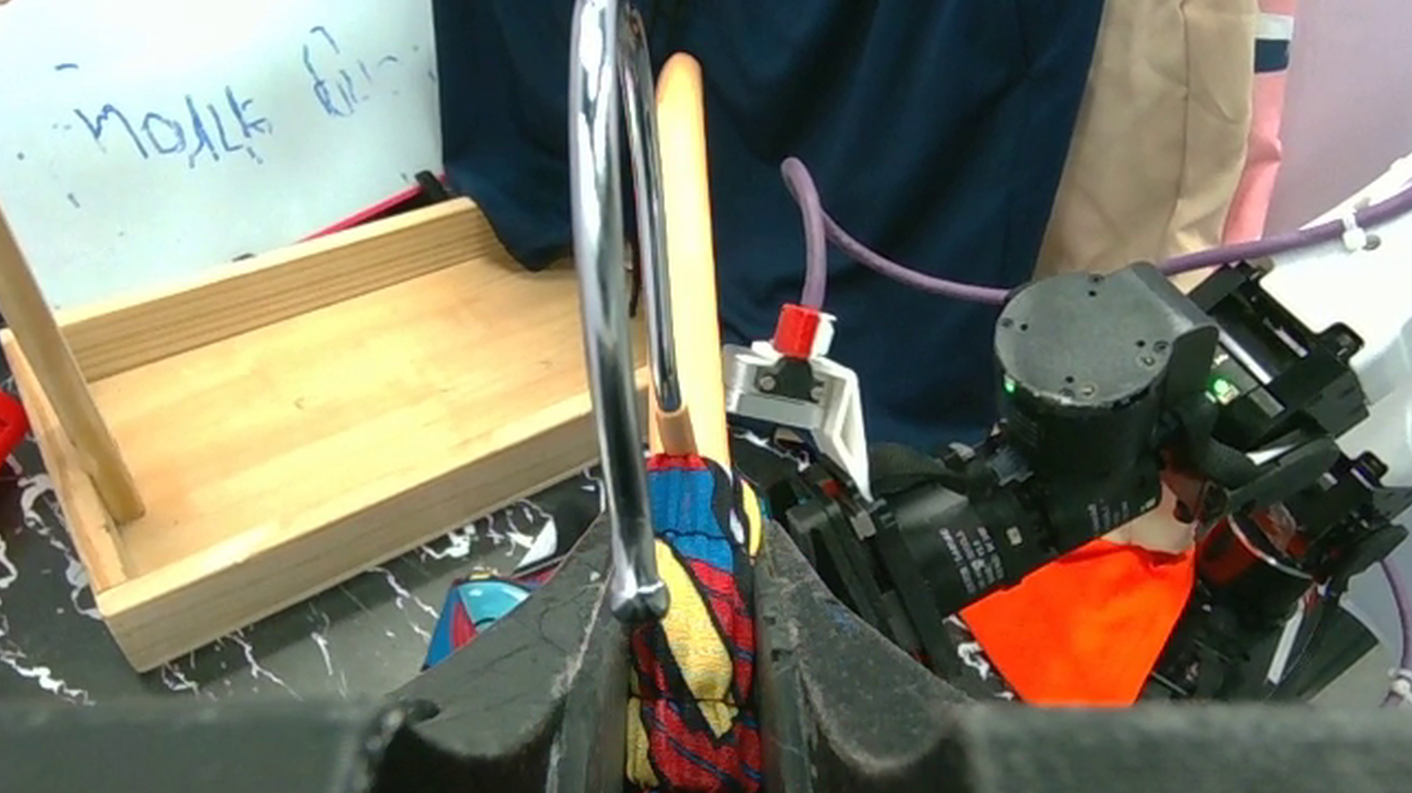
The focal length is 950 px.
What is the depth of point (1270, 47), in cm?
47.4
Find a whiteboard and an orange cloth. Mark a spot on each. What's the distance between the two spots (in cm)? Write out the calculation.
Whiteboard: pixel (194, 90), depth ≈ 63.3 cm
Orange cloth: pixel (1071, 629), depth ≈ 55.0 cm
Offset in the image plane ≈ 65.6 cm
Depth offset = 63.3 − 55.0 = 8.3 cm
Distance = √(offset in the image plane² + depth offset²) = √(65.6² + 8.3²) = 66.1 cm
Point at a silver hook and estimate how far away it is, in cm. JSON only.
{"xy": [612, 71], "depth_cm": 10.5}
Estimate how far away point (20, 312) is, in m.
0.415
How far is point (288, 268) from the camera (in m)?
0.639
